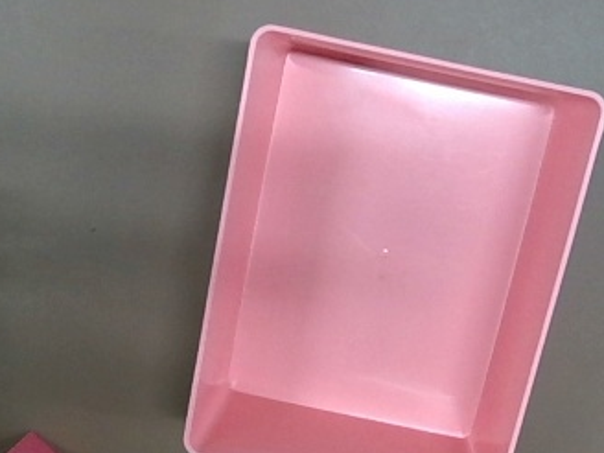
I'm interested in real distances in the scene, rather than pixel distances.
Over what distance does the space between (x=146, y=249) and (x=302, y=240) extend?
5.31 inches

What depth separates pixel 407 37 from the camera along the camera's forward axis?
21.87 inches

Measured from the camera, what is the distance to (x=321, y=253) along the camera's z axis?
60.1 centimetres

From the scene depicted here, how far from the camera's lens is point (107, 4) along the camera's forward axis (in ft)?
1.902

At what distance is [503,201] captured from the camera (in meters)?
0.573

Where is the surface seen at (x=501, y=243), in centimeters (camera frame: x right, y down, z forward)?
(16.6, 1.5, 58.0)

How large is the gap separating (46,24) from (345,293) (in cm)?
32.9

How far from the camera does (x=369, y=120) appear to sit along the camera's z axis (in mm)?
573

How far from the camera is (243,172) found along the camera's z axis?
527 mm

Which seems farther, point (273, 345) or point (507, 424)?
point (273, 345)

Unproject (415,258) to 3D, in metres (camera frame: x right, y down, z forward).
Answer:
(0.095, 0.027, 0.592)

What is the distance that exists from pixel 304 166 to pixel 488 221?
0.518 feet

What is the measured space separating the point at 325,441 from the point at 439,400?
0.354 feet

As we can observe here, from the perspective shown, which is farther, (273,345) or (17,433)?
(17,433)

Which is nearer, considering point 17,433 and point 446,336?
point 446,336

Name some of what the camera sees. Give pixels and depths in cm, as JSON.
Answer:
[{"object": "pink bin", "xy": [393, 277], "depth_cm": 59.8}]

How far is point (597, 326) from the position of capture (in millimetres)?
584

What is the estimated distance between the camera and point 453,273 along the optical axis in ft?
1.937
